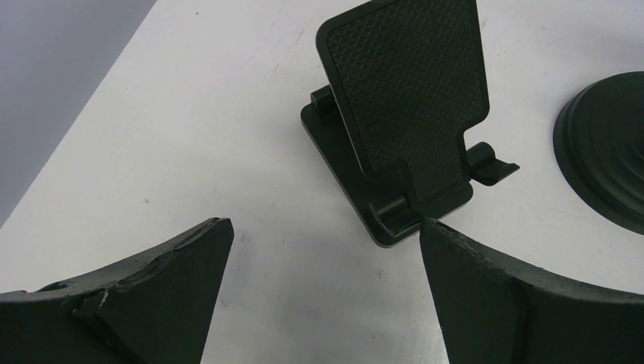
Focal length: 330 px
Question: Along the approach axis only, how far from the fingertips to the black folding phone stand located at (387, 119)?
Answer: 3.6 centimetres

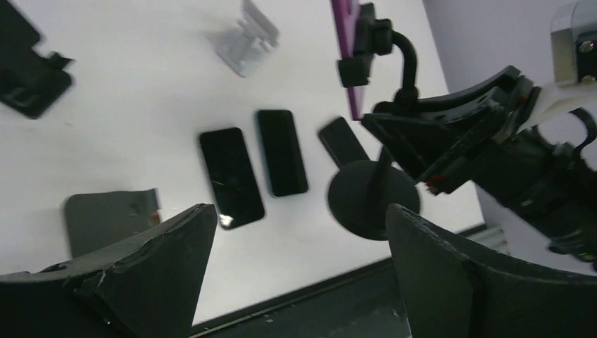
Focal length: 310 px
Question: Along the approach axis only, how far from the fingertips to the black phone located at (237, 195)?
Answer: 17.7 centimetres

